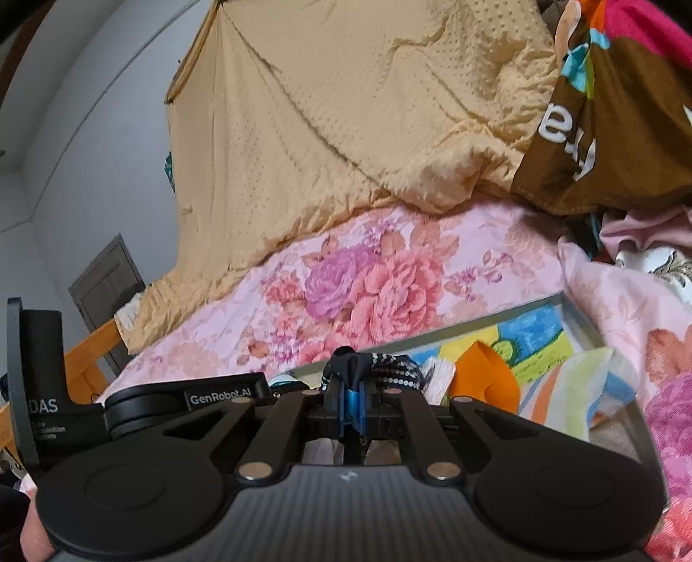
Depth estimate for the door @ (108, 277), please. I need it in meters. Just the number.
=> 1.459
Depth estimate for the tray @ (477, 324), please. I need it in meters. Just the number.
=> 0.327
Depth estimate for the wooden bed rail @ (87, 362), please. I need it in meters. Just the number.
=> 0.519
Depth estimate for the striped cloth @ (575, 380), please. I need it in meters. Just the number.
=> 0.126
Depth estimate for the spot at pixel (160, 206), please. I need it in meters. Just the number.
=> 1.188
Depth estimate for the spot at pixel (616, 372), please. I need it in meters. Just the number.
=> 0.119
